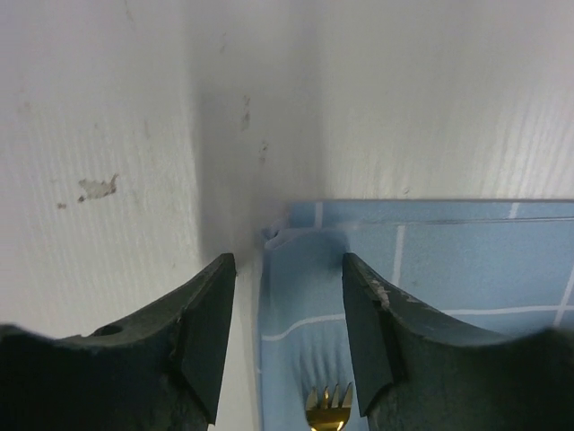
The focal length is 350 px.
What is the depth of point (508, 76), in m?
0.13
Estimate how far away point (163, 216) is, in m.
0.14
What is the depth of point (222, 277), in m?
0.12
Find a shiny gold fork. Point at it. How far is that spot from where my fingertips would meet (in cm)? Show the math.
Where the fingertips would meet: pixel (286, 260), depth ≈ 14.9 cm
Shiny gold fork: pixel (326, 417), depth ≈ 18.4 cm
Forward = object depth - fingertip depth = 18.4 - 14.9 = 3.5 cm
Right of the fingertips ≈ 2.0 cm
Down from the fingertips ≈ 8.8 cm
Total distance = sqrt(forward^2 + right^2 + down^2) = sqrt(3.5^2 + 2.0^2 + 8.8^2) = 9.7 cm
